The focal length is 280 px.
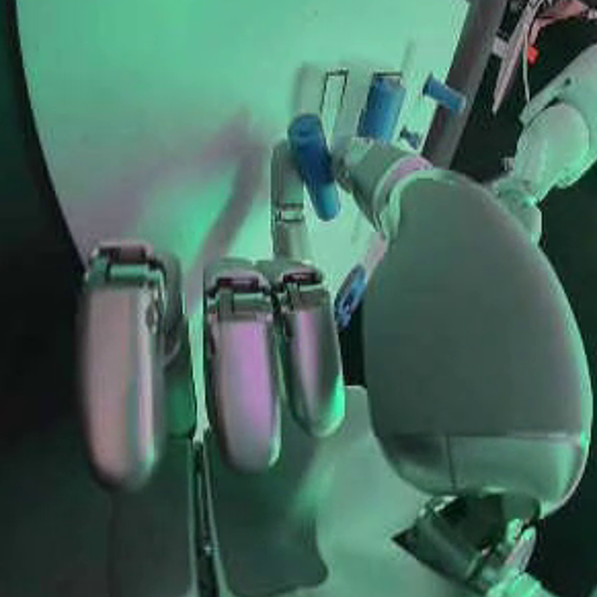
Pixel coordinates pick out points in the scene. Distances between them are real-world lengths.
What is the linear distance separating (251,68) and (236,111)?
0.016 metres

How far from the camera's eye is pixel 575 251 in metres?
1.139

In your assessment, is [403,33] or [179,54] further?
[403,33]

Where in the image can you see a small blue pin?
[312,165]

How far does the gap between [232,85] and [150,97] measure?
0.112 feet

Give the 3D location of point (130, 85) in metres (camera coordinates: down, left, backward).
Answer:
(-0.050, 0.056, -0.068)

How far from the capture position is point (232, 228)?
0.143 meters

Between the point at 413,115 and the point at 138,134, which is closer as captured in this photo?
the point at 138,134

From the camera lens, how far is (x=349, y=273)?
0.349 metres

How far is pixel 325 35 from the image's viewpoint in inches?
4.33

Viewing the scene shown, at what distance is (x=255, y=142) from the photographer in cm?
12.1

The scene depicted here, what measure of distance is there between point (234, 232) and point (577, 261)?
194.1cm

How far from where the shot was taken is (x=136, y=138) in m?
0.080

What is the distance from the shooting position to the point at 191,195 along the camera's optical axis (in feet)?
0.366

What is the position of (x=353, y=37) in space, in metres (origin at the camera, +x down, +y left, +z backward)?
(-0.116, -0.028, -0.123)

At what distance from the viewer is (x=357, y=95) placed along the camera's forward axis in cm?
13.4

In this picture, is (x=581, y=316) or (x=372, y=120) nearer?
(x=372, y=120)
